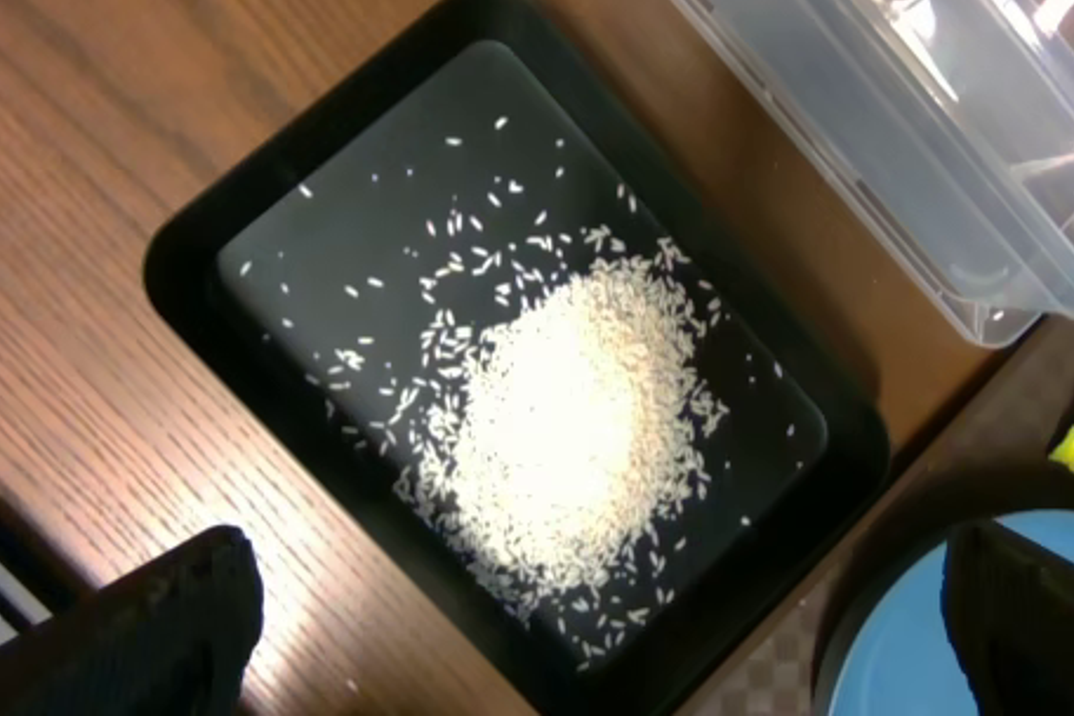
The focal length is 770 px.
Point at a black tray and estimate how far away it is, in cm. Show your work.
Position in the image: (309, 224)
Edges: (303, 113), (767, 608)
Apparent span = √((767 − 303)² + (608 − 113)²) = 678 px
Actual span ≈ 29.0 cm
Distance from the camera = focal length × actual span / apparent span = 770 × 29.0 / 678 = 32.9 cm
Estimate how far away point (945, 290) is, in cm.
37.1
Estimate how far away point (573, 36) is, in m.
0.348
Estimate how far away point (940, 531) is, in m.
0.361
